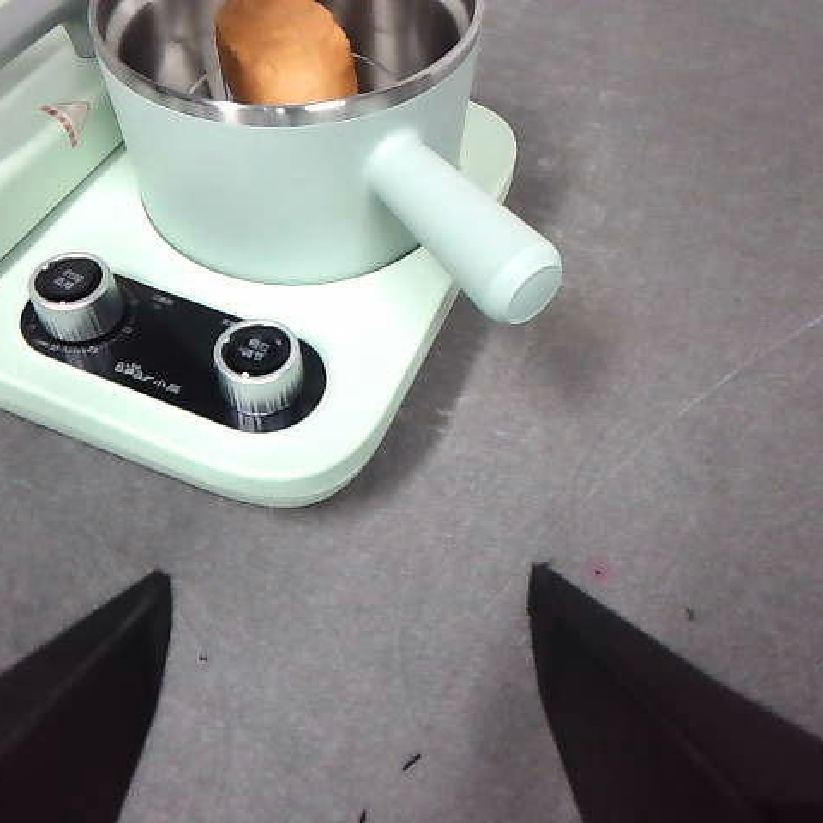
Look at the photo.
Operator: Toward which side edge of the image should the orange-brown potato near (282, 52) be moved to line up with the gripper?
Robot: right
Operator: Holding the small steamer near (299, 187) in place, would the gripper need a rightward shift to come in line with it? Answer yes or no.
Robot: no
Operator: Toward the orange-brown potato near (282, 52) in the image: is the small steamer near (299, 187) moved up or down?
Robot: up
